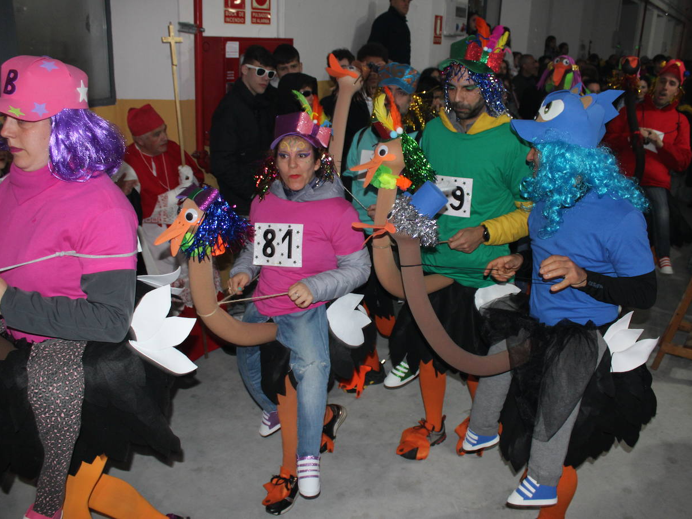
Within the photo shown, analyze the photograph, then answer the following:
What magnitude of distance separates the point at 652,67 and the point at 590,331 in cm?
888

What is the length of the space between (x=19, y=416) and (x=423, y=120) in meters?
2.74

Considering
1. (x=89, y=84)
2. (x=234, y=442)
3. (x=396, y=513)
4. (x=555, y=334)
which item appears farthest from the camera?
(x=89, y=84)

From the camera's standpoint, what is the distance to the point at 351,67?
3.25 m

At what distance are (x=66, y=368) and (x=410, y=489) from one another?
1.61 meters

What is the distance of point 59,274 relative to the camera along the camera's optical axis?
1807 millimetres

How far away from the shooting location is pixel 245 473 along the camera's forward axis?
281cm

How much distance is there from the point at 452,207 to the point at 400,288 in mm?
483

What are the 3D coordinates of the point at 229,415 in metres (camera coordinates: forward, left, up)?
(3.26, 0.64, -0.85)

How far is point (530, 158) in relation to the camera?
2.22m

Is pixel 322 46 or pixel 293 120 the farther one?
pixel 322 46

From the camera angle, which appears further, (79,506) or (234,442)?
(234,442)

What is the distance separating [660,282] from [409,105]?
121 inches

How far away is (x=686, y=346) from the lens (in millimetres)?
3863

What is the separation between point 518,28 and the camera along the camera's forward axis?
11.7m

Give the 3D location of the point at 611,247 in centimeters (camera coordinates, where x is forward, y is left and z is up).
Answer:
(201, -89, 4)

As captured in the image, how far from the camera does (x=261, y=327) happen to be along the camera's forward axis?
8.03 ft

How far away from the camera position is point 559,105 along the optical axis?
7.09ft

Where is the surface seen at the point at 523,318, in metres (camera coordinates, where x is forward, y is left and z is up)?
(2.27, -0.68, -0.22)

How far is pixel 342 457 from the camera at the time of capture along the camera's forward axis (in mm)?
2930

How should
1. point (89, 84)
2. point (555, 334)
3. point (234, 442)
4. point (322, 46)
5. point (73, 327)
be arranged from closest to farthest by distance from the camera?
point (73, 327) < point (555, 334) < point (234, 442) < point (89, 84) < point (322, 46)

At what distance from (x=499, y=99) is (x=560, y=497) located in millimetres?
1687

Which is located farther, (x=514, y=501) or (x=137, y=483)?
(x=137, y=483)
